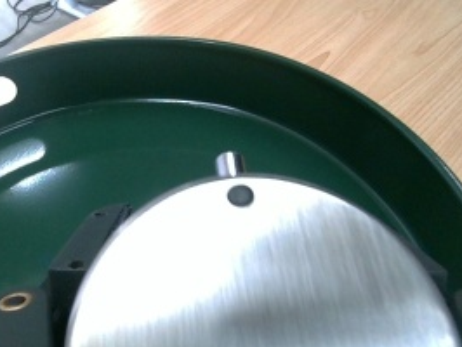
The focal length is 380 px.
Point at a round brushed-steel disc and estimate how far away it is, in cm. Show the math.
Position in the image: (261, 309)
Edge pixels: (79, 296), (440, 296)
Apparent span = 440 - 79 = 361 px
Real span ≈ 6.2 cm
Distance from the camera = focal length * real span / apparent span = 380 * 6.2 / 361 = 6.5 cm
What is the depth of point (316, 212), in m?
0.073
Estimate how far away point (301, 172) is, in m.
0.211
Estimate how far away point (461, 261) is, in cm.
14.2
